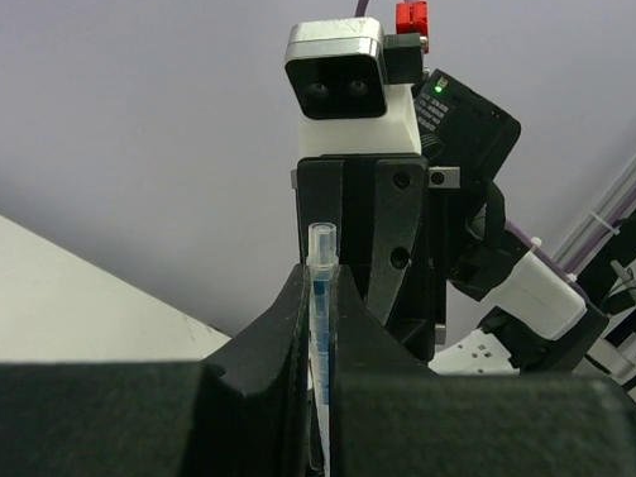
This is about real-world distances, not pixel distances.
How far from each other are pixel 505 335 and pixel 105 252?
22.39 inches

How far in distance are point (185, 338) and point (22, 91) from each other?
0.398 m

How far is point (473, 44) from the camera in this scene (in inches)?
24.23

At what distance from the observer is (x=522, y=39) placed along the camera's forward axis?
1.996 ft

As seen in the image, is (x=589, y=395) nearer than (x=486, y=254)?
Yes

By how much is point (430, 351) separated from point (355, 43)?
0.464 feet

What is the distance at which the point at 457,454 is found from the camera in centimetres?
3.1

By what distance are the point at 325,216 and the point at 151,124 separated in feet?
1.755

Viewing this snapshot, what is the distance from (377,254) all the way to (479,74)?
20.10 inches

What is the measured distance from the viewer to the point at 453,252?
1.055ft

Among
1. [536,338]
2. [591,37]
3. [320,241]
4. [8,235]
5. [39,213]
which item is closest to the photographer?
[320,241]

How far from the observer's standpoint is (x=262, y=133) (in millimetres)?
674

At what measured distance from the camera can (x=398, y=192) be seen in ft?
0.687

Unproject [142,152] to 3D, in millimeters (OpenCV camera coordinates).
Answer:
(-243, -120, 693)

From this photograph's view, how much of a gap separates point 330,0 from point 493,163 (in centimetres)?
41.6

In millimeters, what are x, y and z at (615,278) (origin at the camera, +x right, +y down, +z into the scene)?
(452, 62, 723)

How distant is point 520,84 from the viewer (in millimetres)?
628

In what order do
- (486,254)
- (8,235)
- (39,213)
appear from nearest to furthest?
(486,254) → (8,235) → (39,213)

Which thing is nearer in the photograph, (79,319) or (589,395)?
(589,395)

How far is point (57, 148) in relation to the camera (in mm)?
698

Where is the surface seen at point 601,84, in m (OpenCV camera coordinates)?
(0.374, -0.204, 0.619)

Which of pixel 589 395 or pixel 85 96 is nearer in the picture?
pixel 589 395

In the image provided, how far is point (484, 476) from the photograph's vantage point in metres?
0.030
